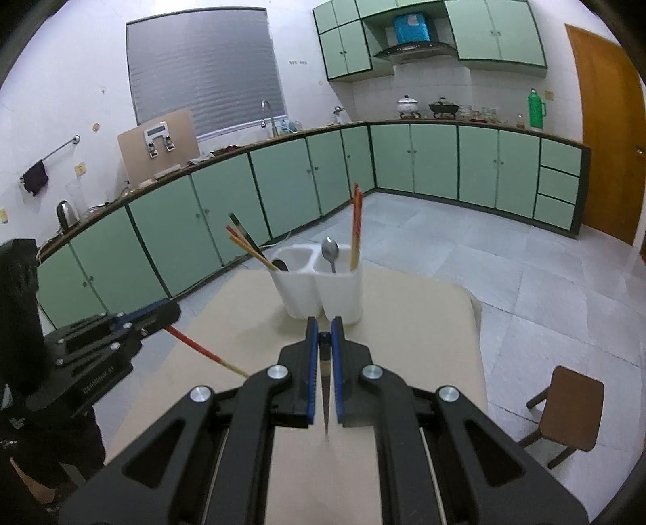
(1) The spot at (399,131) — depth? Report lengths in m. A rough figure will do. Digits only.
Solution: 2.0
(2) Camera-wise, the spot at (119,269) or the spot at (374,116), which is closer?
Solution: spot at (119,269)
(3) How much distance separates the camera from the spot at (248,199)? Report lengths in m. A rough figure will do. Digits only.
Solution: 1.6
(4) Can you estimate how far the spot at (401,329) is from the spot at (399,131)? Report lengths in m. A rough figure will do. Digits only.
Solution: 2.2
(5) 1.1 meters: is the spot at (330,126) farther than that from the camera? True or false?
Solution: True
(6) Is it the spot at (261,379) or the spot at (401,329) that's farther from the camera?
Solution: spot at (401,329)
